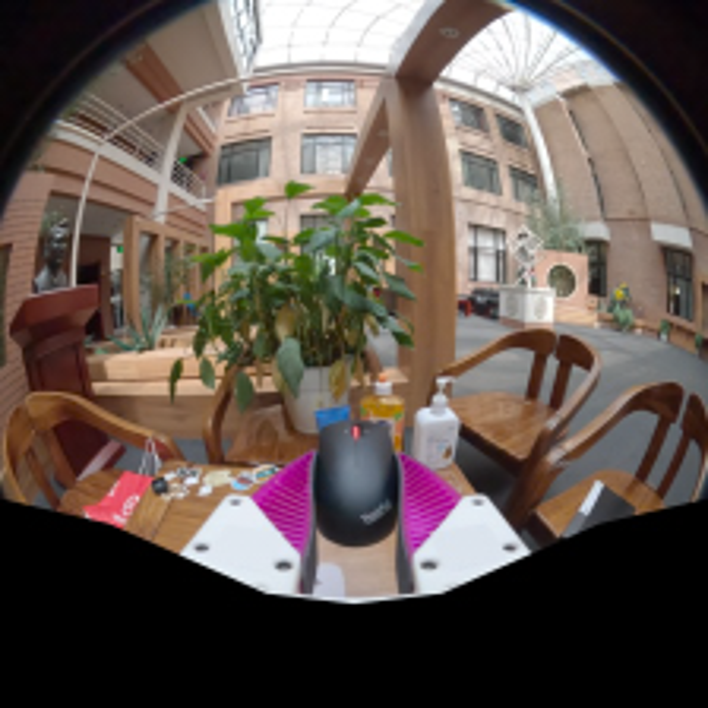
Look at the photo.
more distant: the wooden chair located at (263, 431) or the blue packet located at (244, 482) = the wooden chair
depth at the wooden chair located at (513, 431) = 92.8 cm
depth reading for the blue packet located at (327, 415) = 49.1 cm
